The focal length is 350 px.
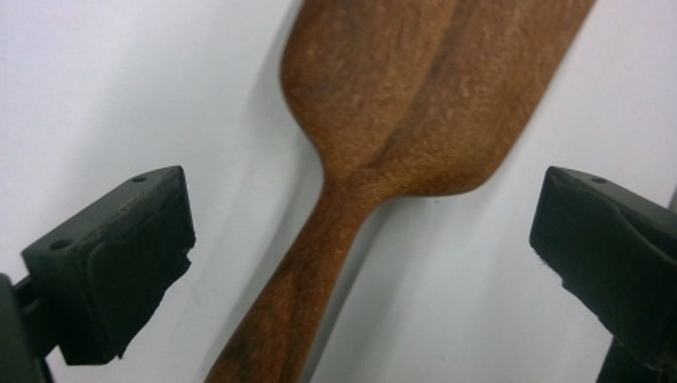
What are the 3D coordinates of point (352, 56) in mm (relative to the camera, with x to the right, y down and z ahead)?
(5, -40, 103)

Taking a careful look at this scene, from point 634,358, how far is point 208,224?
0.420ft

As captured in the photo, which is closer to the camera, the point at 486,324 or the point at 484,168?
the point at 484,168

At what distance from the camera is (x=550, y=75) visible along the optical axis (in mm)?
108

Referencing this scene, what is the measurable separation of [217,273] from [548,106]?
0.155 m

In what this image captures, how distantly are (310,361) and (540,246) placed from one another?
0.315ft

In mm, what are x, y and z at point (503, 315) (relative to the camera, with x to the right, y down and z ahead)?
(70, 52, 143)

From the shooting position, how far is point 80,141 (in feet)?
0.432

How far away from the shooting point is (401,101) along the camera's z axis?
0.102m

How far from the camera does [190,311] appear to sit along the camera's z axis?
0.133 m

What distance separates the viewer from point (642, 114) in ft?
0.498

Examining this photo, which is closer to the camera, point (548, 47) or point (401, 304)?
point (548, 47)

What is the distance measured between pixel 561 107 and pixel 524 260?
0.068 meters

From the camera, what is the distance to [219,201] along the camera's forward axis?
0.135 metres

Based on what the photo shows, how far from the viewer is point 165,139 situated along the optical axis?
0.135 metres

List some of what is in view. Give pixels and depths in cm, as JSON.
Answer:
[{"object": "handle", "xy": [320, 264], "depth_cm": 11.0}]

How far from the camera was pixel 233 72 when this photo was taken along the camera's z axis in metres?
0.138

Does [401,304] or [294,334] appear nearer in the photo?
[294,334]
